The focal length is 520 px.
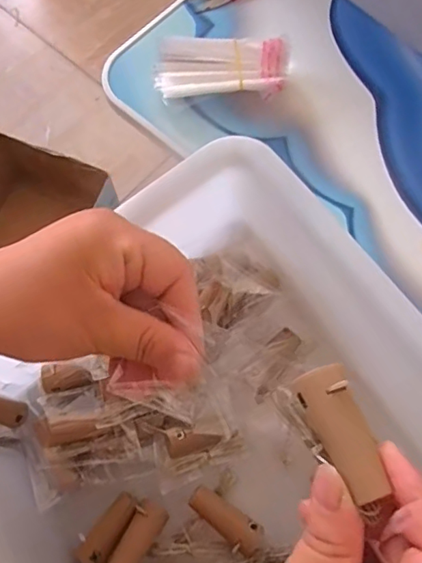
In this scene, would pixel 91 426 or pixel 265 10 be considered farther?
pixel 265 10

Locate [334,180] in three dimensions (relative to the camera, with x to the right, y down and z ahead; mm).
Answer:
(96, -79, 409)

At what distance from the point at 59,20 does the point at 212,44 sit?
2.952 feet

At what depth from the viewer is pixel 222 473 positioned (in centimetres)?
37.5

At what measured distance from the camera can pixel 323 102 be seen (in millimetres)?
426

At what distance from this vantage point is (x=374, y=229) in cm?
39.8

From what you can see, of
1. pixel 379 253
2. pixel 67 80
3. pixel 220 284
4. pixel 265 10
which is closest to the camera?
pixel 220 284

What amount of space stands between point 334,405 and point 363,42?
36.8cm

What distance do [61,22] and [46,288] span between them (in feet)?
3.690

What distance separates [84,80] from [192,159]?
898mm

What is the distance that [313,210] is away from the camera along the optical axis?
0.350 metres

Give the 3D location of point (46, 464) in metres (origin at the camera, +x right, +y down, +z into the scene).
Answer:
(-0.114, 0.126, 0.359)

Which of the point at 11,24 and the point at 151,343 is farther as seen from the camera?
the point at 11,24

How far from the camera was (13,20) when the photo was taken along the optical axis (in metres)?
1.120

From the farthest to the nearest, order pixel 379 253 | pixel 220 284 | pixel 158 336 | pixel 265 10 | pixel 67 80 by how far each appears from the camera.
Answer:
pixel 67 80 → pixel 265 10 → pixel 379 253 → pixel 220 284 → pixel 158 336

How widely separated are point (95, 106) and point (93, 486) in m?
0.875

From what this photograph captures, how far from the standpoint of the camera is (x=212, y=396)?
0.384m

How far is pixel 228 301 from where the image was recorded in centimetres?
34.9

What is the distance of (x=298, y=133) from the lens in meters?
0.417

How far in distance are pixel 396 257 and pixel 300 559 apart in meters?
0.246

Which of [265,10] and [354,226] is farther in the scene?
[265,10]

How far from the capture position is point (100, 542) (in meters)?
0.359

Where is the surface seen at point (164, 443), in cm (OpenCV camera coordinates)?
(-3.3, 11.2, 36.7)
